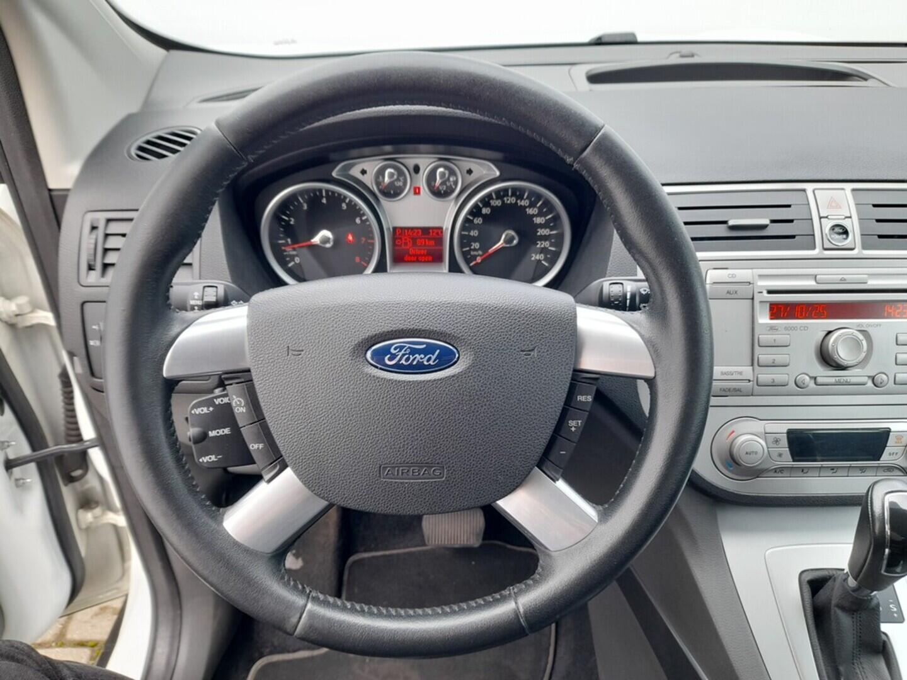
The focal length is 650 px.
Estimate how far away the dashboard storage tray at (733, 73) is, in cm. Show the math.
Endpoints: (586, 73), (860, 70)
Physical span ~ 34.5 cm
Span in the image = sqrt((860 - 586)**2 + (73 - 70)**2) = 274 px
Depth = focal length * physical span / span in the image = 650 * 34.5 / 274 = 81.8 cm
